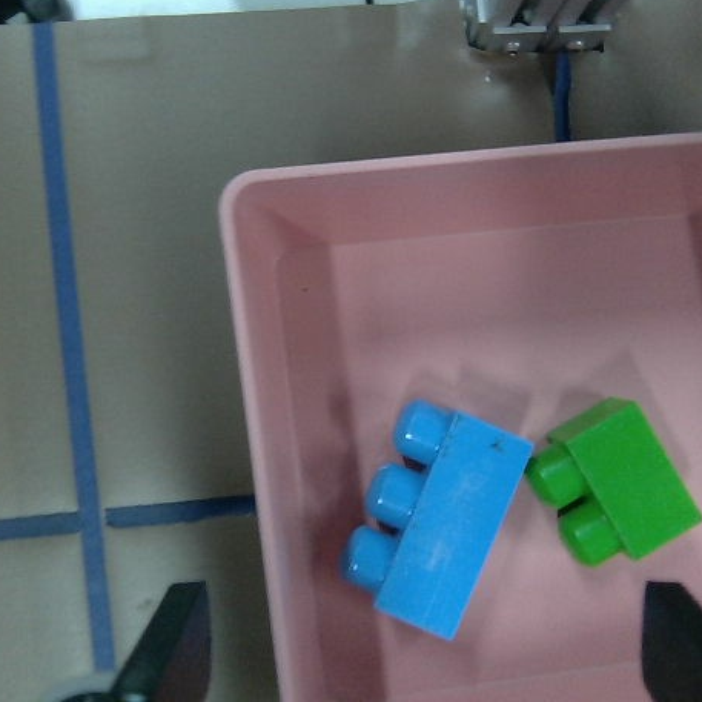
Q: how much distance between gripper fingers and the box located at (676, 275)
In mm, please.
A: around 255 mm
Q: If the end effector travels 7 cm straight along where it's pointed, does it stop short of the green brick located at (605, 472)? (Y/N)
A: Y
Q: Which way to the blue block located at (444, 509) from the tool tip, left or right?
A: right
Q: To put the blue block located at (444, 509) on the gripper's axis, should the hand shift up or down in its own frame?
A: down
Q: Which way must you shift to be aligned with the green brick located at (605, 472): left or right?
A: right
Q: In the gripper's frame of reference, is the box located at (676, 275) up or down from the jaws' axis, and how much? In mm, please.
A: up 65 mm
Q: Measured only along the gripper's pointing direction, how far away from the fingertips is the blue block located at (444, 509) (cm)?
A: around 14.6 cm
